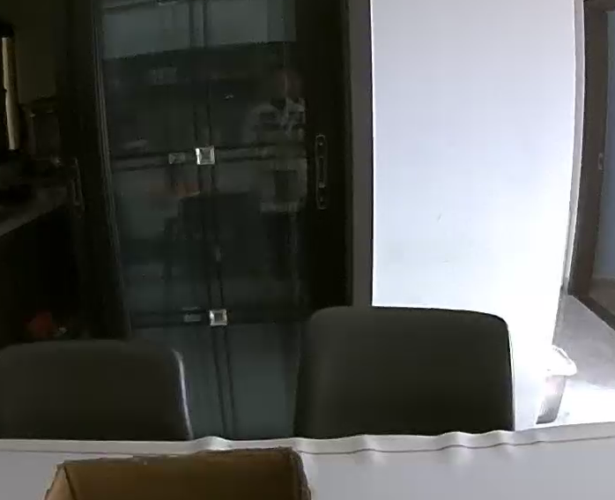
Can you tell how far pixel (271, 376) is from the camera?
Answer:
roughly 1.77 m
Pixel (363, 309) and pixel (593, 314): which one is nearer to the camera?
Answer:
pixel (363, 309)
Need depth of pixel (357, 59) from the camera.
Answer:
roughly 1.40 m
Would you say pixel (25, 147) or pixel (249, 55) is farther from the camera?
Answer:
pixel (25, 147)
